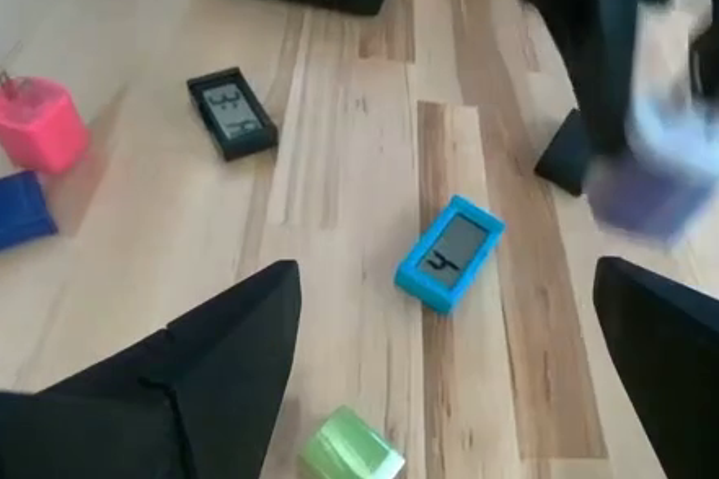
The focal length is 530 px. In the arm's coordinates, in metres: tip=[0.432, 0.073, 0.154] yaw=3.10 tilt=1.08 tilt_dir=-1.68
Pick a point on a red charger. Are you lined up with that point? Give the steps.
Red charger: at (30, 113)
Where the gripper would land if lowered vertically: (398, 451)
Error right in the picture: about -0.195 m
Error up in the picture: about 0.148 m
Picture right, in the arm's axes = (cos(yaw), sin(yaw)) = (cos(3.10), sin(3.10)) = (-0.999, 0.042)
Picture up, in the arm's axes = (-sin(yaw), cos(yaw)) = (-0.042, -0.999)
Move = error right * picture right + error up * picture up = -0.195 * (-0.999, 0.042) + 0.148 * (-0.042, -0.999) = (0.189, -0.156) m
Target = tip + move = (0.432, 0.073) + (0.189, -0.156) = (0.621, -0.083) m
Length of the move = sqrt(0.189^2 + (-0.156)^2) = 0.245 m
Lined up (within 0.02 m)? 0.245 >= 0.02, so no
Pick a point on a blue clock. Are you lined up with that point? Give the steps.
Blue clock: at (439, 268)
Where the gripper would land if lowered vertically: (398, 451)
Error right in the picture: about 0.022 m
Error up in the picture: about 0.095 m
Picture right, in the arm's axes = (cos(yaw), sin(yaw)) = (cos(3.10), sin(3.10)) = (-0.999, 0.042)
Picture up, in the arm's axes = (-sin(yaw), cos(yaw)) = (-0.042, -0.999)
Move = error right * picture right + error up * picture up = 0.022 * (-0.999, 0.042) + 0.095 * (-0.042, -0.999) = (-0.026, -0.094) m
Target = tip + move = (0.432, 0.073) + (-0.026, -0.094) = (0.406, -0.021) m
Length of the move = sqrt((-0.026)^2 + (-0.094)^2) = 0.098 m
Lined up (within 0.02 m)? 0.098 >= 0.02, so no
